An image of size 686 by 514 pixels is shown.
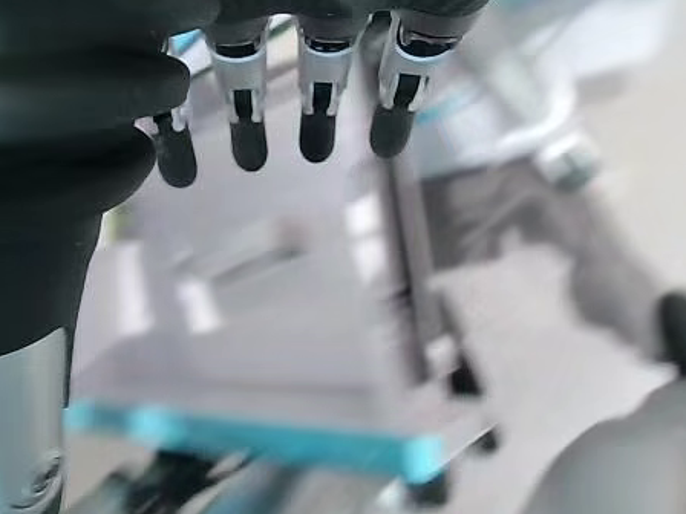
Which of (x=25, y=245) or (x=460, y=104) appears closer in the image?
(x=25, y=245)

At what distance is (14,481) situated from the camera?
7.4 centimetres

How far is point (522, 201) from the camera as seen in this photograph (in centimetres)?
91.6

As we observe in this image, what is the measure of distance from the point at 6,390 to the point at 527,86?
23.64 inches

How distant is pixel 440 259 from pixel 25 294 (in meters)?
0.961

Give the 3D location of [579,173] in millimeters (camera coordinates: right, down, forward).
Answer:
(356, -129, 765)

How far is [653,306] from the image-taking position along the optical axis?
0.809 meters

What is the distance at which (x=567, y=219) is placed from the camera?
2.875 ft

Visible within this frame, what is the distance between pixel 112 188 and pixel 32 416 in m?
0.041

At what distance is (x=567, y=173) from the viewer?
76.6 cm

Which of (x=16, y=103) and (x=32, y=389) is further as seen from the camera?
(x=32, y=389)

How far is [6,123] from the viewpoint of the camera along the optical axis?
0.144 feet

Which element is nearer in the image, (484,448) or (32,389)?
(32,389)

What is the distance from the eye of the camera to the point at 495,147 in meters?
0.730

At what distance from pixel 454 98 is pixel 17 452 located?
0.560m

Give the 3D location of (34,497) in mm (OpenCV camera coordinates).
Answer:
(-55, 43, 81)

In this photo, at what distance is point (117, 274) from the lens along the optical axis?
0.601 m
